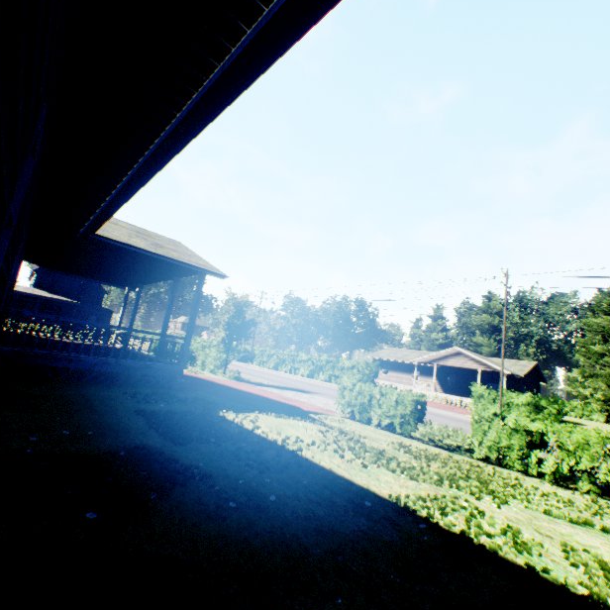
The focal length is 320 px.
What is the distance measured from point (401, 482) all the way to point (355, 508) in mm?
1591

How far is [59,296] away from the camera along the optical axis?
138 feet

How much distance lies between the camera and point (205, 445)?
5.47m

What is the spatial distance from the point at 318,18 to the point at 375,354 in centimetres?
5210

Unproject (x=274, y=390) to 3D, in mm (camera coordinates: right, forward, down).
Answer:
(-2087, 21851, 5947)

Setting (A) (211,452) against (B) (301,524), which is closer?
(B) (301,524)

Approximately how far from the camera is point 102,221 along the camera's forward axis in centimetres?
729

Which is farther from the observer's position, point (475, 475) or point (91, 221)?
point (475, 475)

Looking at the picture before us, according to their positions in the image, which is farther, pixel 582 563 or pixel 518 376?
pixel 518 376

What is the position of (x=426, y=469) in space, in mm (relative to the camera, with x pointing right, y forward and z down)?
(2379, 6256, 3248)

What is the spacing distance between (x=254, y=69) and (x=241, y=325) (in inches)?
879

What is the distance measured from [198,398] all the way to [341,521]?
688 cm

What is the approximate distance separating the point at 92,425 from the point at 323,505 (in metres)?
4.27

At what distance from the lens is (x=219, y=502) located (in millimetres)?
3563

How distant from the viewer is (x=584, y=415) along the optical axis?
54.1 meters

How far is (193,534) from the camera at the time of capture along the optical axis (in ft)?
9.53

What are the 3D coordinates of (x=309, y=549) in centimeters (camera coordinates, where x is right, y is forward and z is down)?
(4, 298, 229)

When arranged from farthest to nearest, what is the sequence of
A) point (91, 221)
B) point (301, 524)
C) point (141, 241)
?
1. point (141, 241)
2. point (91, 221)
3. point (301, 524)

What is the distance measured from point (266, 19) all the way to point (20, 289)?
50.5 meters

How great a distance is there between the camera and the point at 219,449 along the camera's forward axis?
17.7ft

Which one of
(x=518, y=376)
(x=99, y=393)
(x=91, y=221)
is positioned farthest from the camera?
(x=518, y=376)

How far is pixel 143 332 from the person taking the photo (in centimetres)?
1014

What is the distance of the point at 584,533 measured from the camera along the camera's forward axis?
4.50m
